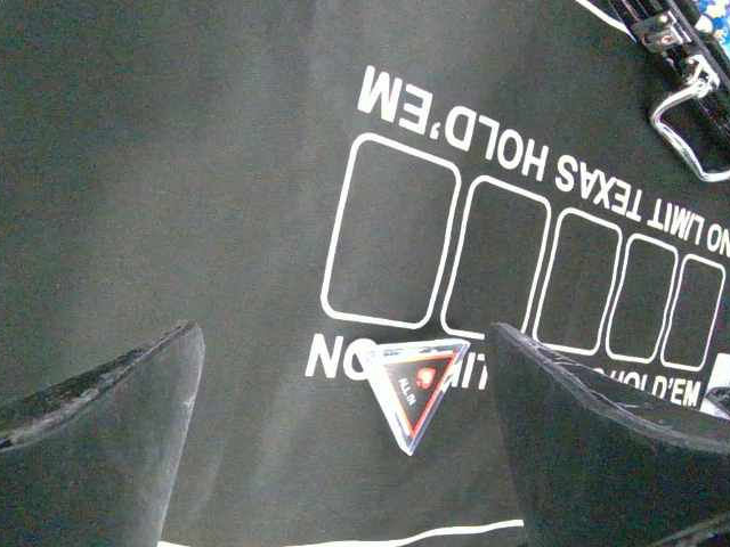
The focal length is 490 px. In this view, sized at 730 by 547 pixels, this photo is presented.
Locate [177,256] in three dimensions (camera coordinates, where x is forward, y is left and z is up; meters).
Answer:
(0.206, 0.080, 0.007)

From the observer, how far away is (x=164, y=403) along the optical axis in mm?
117

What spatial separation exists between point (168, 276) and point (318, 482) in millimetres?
134

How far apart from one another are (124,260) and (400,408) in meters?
0.157

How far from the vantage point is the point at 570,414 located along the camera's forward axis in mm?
92

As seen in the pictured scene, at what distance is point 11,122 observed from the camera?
17.2 centimetres

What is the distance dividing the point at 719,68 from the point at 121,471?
397 mm

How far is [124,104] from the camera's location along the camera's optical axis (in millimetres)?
189

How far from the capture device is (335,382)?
0.253 metres

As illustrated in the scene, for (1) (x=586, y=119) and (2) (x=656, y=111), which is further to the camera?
(2) (x=656, y=111)

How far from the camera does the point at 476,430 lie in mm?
308

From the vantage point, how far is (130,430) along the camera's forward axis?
99mm

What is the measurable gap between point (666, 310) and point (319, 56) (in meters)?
0.340

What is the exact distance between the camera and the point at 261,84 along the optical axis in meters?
0.215

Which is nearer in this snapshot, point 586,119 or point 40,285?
point 40,285

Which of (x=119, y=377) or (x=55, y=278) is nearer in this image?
(x=119, y=377)

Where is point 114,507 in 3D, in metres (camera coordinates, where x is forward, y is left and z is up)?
(0.093, 0.049, -0.046)

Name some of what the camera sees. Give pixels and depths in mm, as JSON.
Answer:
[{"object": "triangular marker", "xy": [415, 390], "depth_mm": 269}]
